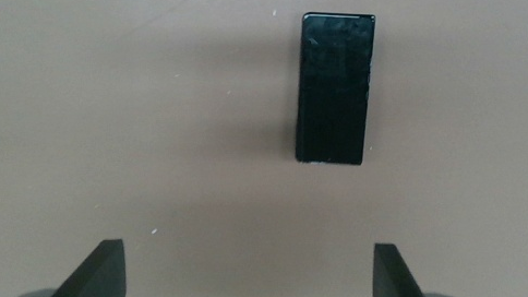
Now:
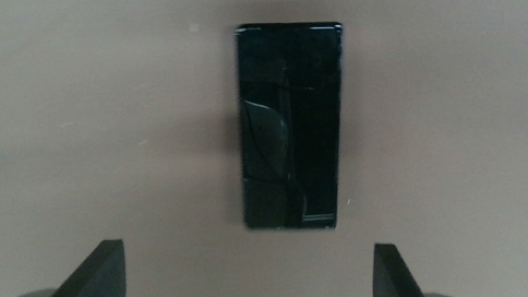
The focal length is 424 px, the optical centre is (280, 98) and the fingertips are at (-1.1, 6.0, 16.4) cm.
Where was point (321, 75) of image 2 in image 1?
[358, 54]
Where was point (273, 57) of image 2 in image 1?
[326, 37]
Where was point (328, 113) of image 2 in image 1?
[361, 79]
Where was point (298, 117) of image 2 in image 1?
[339, 83]
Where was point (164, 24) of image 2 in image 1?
[254, 9]
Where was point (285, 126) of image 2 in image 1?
[330, 88]
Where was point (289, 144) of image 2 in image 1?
[331, 102]
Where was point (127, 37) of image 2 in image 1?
[228, 16]
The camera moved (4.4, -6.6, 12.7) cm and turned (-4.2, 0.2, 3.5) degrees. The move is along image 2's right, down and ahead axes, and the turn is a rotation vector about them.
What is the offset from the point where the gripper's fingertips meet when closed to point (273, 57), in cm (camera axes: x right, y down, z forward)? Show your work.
Match in image 1: (326, 37)
Lens distortion: small
Without the rotation = (326, 37) rotated by (4.2, -0.2, -3.5) degrees = (320, 2)
Disparity in y = 2 - 57 = -55 px
Pixels from centre = 2 - 98 = -96 px
Depth = (focal length × move down - pixels from centre × move ahead) / disparity = (424 × (-6.6) - (-96) × 12.7) / (-55) = (-2798.4 - (-1219.2)) / (-55) = -1579.2 / (-55) = 28.7 cm
Right of the camera = (x - centre x) × depth / focal length = (273 - 280) × 28.7 / 424 = -0.5 cm
Down from the camera = (y - centre y) × depth / focal length = (57 - 98) × 28.7 / 424 = -2.8 cm
Offset = (right, down, depth) - fingertips = (-0.5, -2.8, 28.7) - (-1.1, 6.0, 16.4) = (0.6, -8.8, 12.3) cm
Between the fingers? no
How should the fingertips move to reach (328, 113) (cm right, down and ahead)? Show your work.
Match in image 1: (361, 79)
Lens distortion: small
Without the rotation = (361, 79) rotated by (4.2, -0.2, -3.5) degrees = (358, 43)
Disparity in y = 43 - 113 = -70 px
Pixels from centre = 43 - 98 = -55 px
Depth = (focal length × move down - pixels from centre × move ahead) / disparity = (424 × (-6.6) - (-55) × 12.7) / (-70) = (-2798.4 - (-698.5)) / (-70) = -2099.9 / (-70) = 30.0 cm
Right of the camera = (x - centre x) × depth / focal length = (328 - 280) × 30.0 / 424 = 3.4 cm
Down from the camera = (y - centre y) × depth / focal length = (113 - 98) × 30.0 / 424 = 1.1 cm
Offset = (right, down, depth) - fingertips = (3.4, 1.1, 30.0) - (-1.1, 6.0, 16.4) = (4.5, -4.9, 13.6) cm
Between the fingers? no
